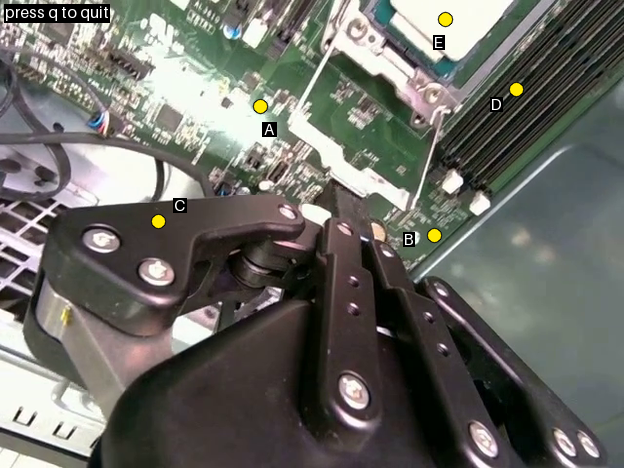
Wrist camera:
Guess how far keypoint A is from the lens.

Roughly 190 millimeters

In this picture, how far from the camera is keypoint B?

Roughly 227 millimeters

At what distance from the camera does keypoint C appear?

Roughly 86 millimeters

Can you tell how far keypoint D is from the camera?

Roughly 183 millimeters

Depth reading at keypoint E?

Roughly 162 millimeters

